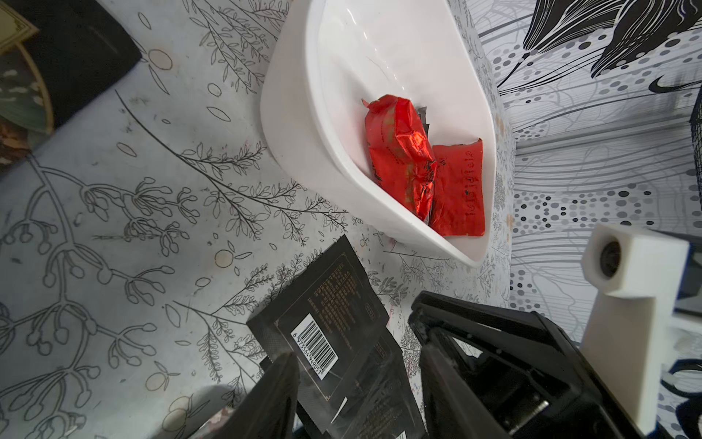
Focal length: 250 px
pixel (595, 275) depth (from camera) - 13.5cm
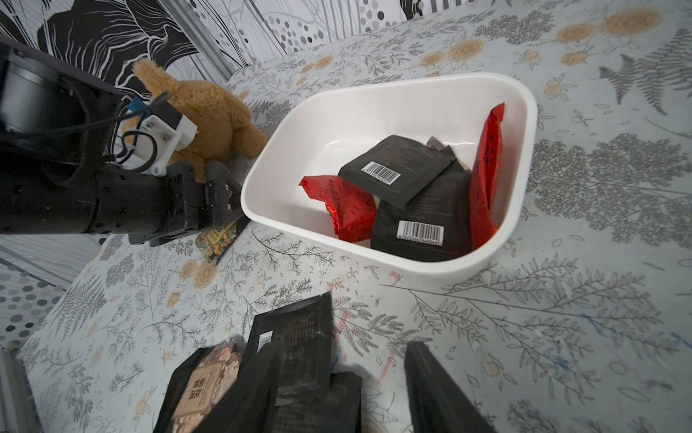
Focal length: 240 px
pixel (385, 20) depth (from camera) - 44.0cm
